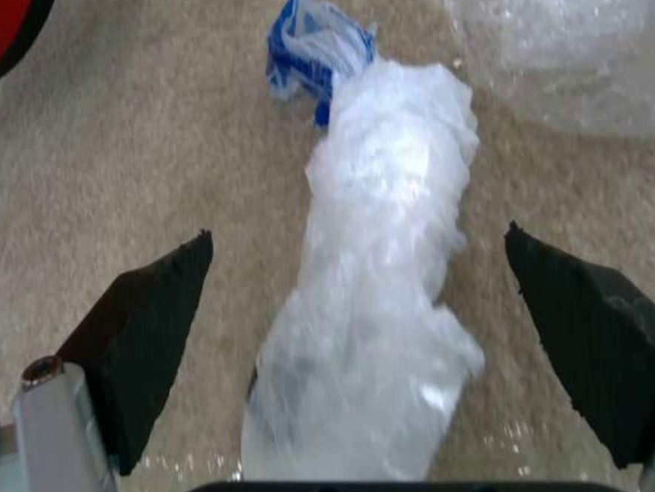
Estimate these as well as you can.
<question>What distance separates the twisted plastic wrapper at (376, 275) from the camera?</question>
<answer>8.4 cm, roughly.</answer>
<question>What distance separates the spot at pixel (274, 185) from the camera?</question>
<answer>17.0 cm, roughly.</answer>
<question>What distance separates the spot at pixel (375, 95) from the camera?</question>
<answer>11.0 cm, roughly.</answer>
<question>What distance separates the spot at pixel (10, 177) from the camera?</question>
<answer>24.4 cm, roughly.</answer>
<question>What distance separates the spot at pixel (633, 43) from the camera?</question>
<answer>10.4 cm, roughly.</answer>
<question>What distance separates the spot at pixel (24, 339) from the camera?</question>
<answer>19.2 cm, roughly.</answer>
